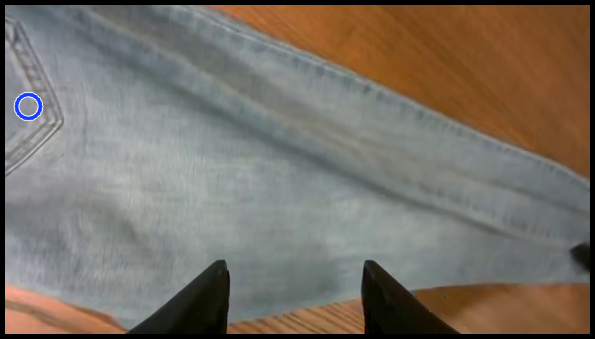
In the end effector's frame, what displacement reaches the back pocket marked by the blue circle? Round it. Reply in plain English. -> 7 in left, 1 in up and 5 in forward in the gripper frame.
